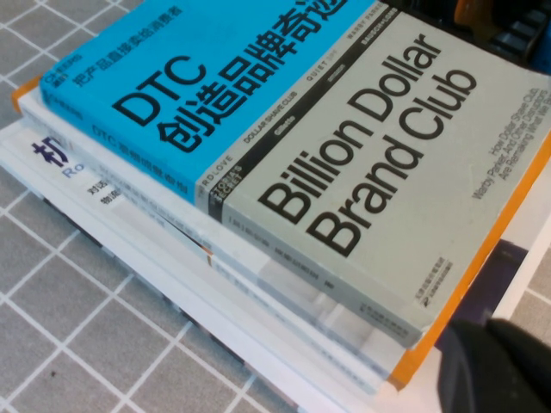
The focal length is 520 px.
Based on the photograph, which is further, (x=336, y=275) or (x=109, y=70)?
(x=109, y=70)

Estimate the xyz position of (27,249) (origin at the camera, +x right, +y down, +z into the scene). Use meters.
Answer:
(-0.153, 0.019, 0.329)

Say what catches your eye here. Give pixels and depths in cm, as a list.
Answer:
- Brand Club book (378, 173): 25.7 cm

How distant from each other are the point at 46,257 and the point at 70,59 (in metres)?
0.121

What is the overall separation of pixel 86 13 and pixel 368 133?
12.03 inches

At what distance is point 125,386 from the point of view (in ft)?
0.942

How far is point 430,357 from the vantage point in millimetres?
258

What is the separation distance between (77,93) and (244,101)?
8.7cm

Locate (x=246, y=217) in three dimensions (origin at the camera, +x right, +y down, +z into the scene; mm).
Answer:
(-13, 0, 241)

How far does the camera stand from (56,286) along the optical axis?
31.6 centimetres

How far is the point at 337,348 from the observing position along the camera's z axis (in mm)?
242

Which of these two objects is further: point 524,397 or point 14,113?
point 14,113

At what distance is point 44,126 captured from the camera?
30.0cm

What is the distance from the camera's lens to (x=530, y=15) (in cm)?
43.3

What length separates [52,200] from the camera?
0.298 meters

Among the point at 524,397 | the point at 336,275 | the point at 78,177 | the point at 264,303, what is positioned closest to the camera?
the point at 524,397

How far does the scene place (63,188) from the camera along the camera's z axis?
0.983ft
